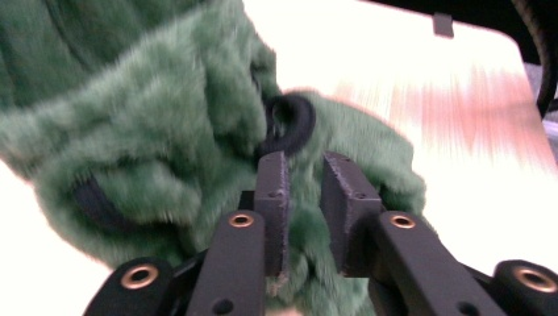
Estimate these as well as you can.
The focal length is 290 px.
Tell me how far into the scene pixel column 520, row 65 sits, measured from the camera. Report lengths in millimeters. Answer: 302 millimeters
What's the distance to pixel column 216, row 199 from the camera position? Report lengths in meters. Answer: 0.098 meters
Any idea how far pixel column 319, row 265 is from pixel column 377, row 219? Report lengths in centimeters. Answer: 4.3 centimeters
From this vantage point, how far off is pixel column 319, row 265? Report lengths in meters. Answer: 0.106 meters
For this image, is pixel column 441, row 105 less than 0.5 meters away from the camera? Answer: Yes
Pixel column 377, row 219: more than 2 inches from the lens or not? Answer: Yes
